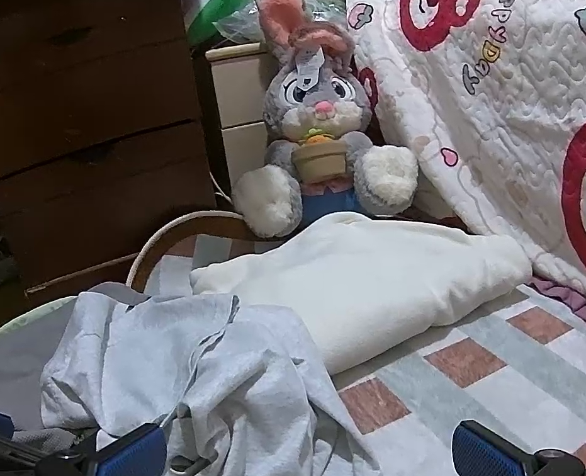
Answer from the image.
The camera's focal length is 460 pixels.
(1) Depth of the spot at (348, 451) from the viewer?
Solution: I'd estimate 36.3 cm.
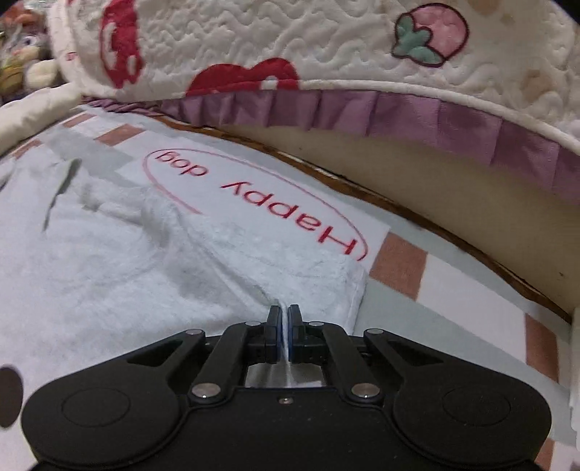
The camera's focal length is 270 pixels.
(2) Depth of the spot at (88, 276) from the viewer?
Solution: I'd estimate 14.6 cm.
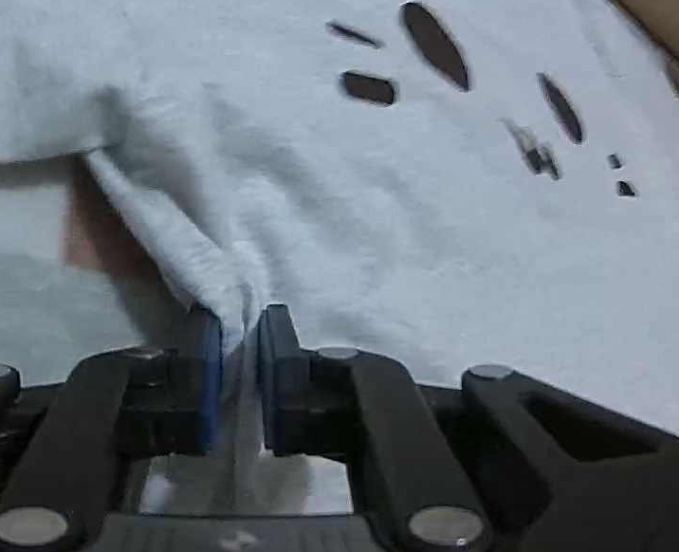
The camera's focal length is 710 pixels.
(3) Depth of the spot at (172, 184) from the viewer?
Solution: I'd estimate 17.6 cm.
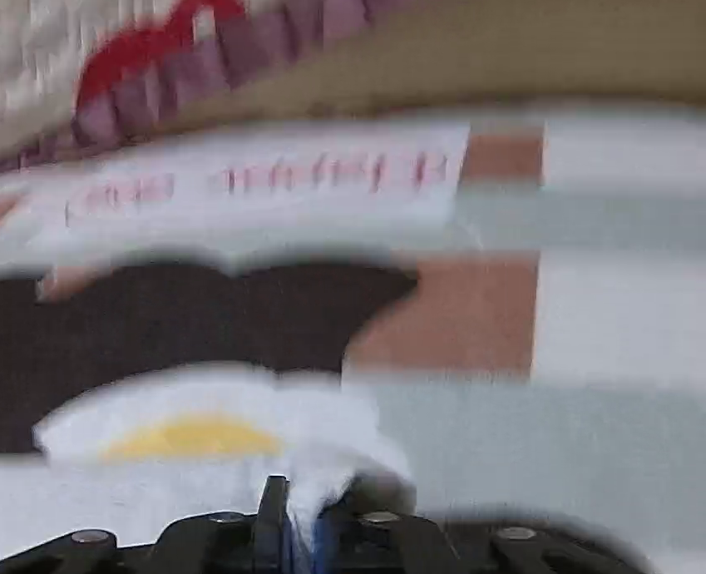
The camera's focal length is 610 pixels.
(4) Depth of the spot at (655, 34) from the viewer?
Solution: I'd estimate 33.2 cm.
